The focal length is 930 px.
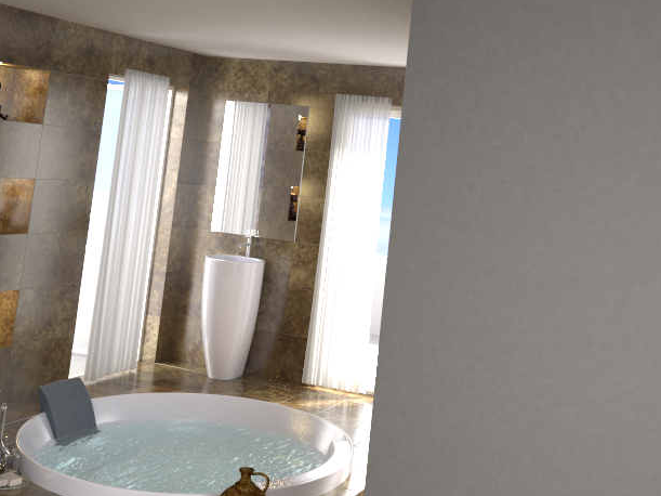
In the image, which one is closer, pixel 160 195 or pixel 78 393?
pixel 78 393

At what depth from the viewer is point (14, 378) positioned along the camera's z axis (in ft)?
21.5

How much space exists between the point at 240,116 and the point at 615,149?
528 centimetres

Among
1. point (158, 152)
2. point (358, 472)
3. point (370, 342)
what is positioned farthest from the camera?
point (370, 342)

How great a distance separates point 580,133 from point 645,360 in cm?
69

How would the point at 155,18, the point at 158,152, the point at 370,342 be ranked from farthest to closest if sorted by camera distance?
the point at 370,342 > the point at 158,152 > the point at 155,18

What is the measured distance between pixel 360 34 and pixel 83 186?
8.09 feet

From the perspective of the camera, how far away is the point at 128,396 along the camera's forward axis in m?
6.10

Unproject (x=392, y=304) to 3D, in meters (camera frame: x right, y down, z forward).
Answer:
(0.20, 0.18, 3.12)

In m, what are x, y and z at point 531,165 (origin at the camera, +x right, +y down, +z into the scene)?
(0.63, -0.25, 2.90)

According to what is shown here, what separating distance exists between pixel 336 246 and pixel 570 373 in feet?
15.0

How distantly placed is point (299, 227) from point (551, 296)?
4.77 metres

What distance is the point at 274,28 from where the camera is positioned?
563 cm

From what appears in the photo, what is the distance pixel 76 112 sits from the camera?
6.59 meters

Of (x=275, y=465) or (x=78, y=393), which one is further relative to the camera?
(x=78, y=393)

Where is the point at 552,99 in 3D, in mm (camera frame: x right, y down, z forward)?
(692, -456, 2855)

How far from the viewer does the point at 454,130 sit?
3.00 metres

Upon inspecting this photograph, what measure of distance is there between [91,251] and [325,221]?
2.02 metres

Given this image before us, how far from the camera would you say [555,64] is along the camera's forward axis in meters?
2.84

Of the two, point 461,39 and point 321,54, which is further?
point 321,54

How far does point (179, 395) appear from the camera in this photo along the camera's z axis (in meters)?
6.23

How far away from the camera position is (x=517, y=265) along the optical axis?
2.93 metres

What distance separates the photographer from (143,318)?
794 centimetres
